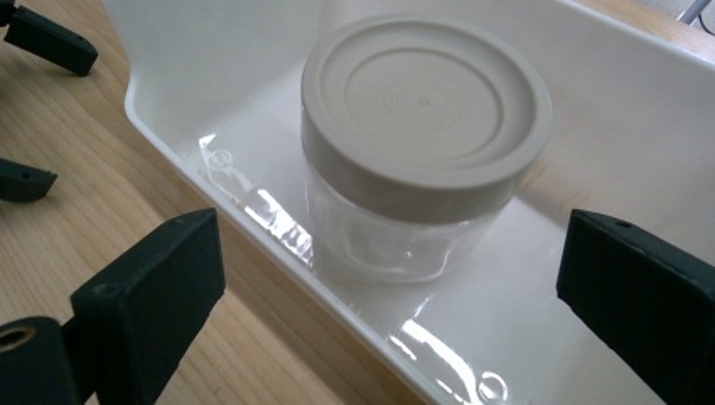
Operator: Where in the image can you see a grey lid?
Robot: (425, 105)
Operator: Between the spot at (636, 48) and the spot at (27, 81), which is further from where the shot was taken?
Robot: spot at (27, 81)
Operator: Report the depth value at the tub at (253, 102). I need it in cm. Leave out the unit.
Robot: 22.3
